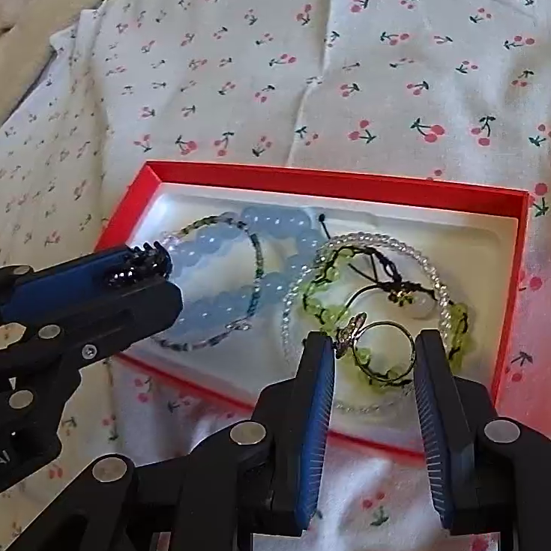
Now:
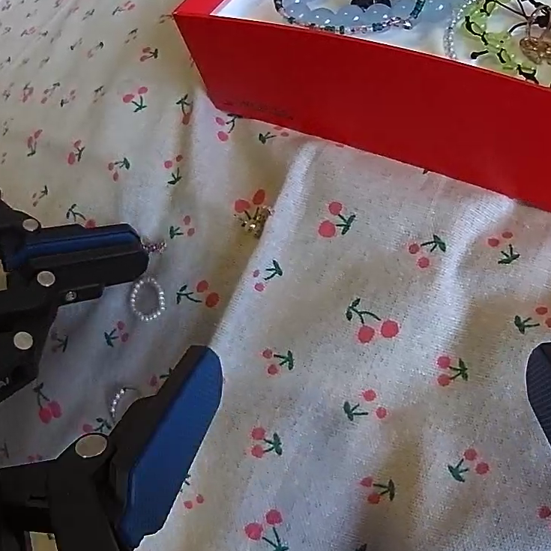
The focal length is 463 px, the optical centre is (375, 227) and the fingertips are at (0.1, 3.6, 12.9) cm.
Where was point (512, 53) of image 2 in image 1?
[348, 334]
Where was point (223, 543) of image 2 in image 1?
out of view
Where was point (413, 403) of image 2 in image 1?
out of view
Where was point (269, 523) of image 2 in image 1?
out of view
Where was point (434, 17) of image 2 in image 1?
[276, 297]
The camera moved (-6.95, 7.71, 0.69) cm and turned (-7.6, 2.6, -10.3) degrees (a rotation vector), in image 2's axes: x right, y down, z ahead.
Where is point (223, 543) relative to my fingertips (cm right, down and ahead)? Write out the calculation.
In image 1: out of view, so can't triangulate
Depth ~ 12.2 cm
Right of the camera ~ -5.1 cm
Down from the camera ~ 10.6 cm
Offset = (right, down, depth) - fingertips = (-5.1, 10.6, 12.2) - (0.1, 3.6, 12.9) = (-5.2, 7.0, -0.7) cm
Is that point where the fingertips would close? no
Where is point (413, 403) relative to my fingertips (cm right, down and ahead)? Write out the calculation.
In image 1: out of view, so can't triangulate
Depth ~ 14.2 cm
Right of the camera ~ 1.2 cm
Down from the camera ~ 5.7 cm
Offset = (right, down, depth) - fingertips = (1.2, 5.7, 14.2) - (0.1, 3.6, 12.9) = (1.1, 2.1, 1.3) cm
Is that point where the fingertips would close? no
